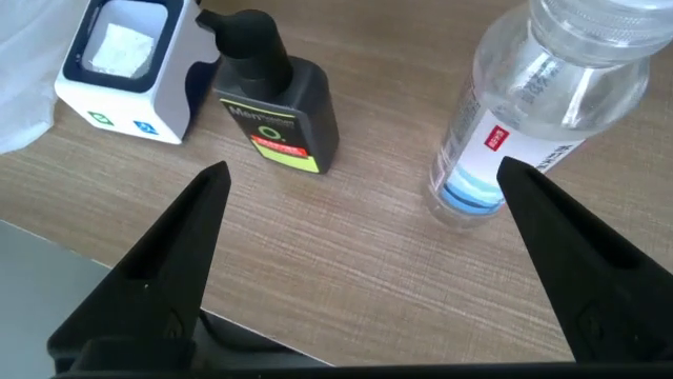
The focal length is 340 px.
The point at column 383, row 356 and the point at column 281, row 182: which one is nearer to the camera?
the point at column 383, row 356

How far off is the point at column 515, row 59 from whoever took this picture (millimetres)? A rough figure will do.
111 millimetres

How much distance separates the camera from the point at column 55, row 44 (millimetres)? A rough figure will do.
312 millimetres

